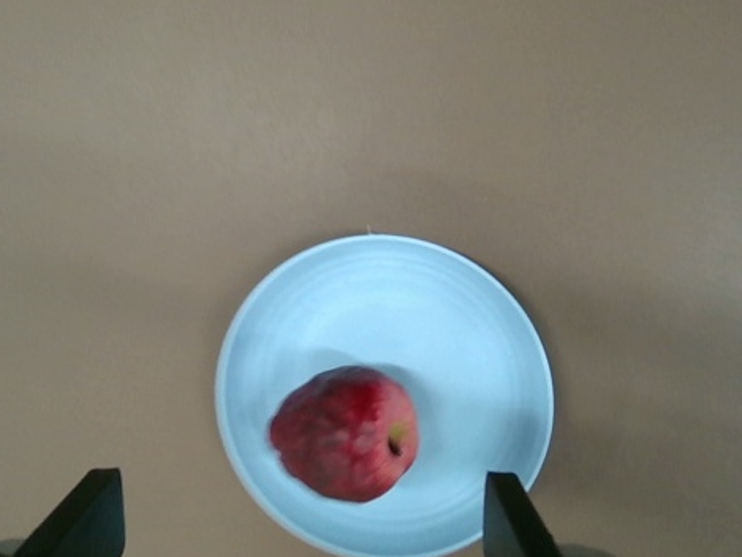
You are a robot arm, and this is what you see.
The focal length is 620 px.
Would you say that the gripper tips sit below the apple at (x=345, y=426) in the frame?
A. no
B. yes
B
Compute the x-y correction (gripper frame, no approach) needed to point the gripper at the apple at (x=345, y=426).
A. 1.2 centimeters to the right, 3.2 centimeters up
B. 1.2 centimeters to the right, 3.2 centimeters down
B
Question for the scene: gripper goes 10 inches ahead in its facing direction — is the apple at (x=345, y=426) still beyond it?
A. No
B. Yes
A
